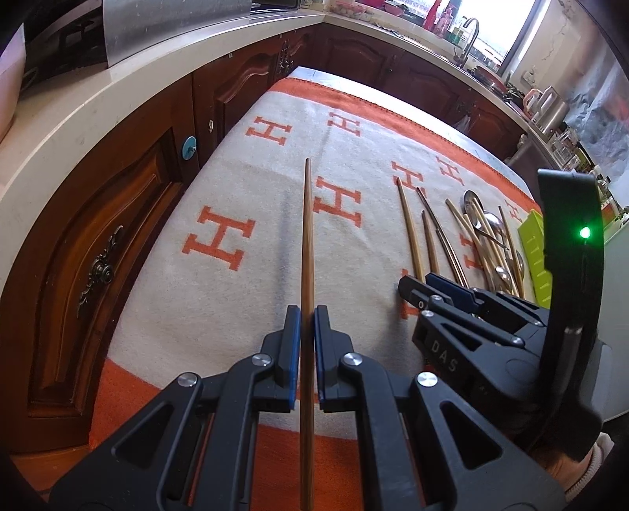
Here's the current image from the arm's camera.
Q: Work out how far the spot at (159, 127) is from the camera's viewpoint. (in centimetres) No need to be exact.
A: 22
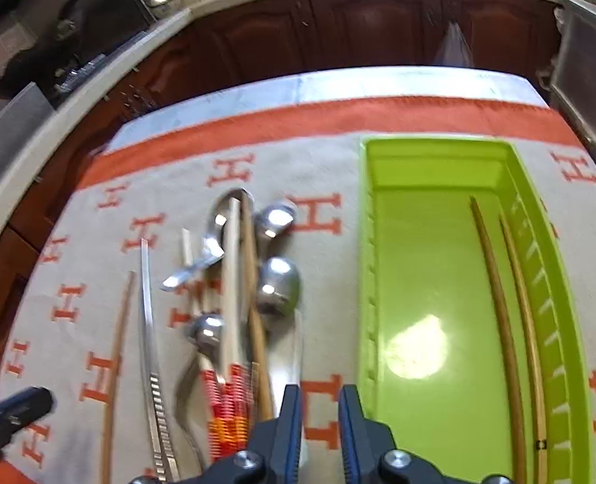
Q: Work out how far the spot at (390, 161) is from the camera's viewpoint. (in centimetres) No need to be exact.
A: 25
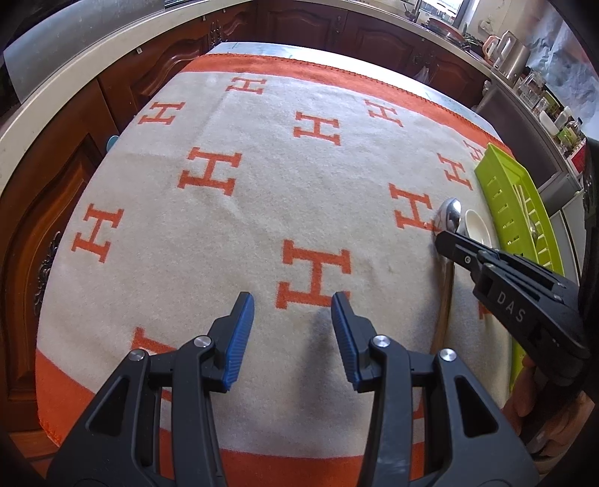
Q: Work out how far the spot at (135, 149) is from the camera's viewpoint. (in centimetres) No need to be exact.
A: 17
